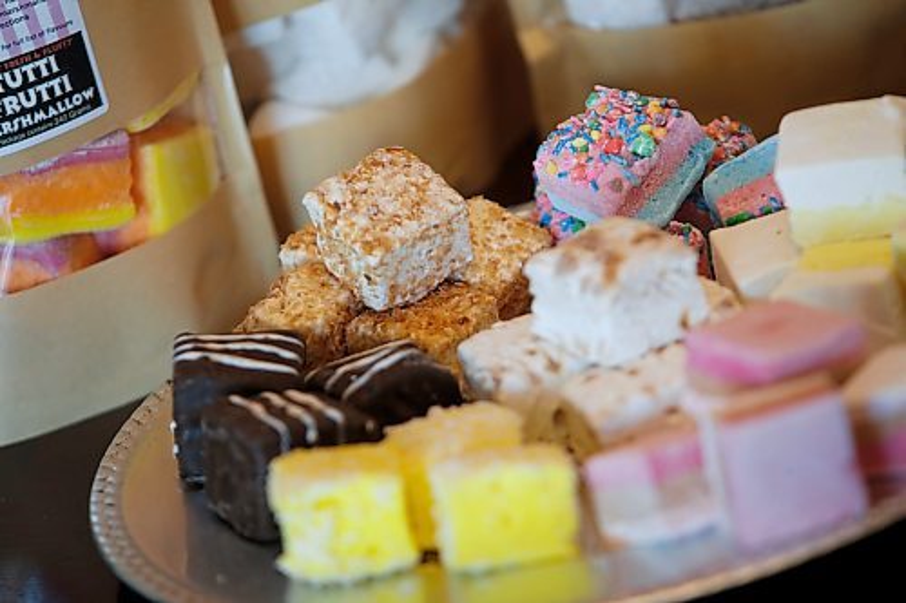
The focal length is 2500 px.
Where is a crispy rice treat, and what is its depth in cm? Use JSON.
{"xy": [390, 229], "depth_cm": 57.2}
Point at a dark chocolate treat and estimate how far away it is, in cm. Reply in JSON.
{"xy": [263, 442], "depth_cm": 51.3}
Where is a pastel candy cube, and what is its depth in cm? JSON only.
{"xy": [772, 344], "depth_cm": 49.0}
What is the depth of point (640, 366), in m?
0.524
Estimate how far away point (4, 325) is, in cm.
60.3
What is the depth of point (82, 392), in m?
0.619
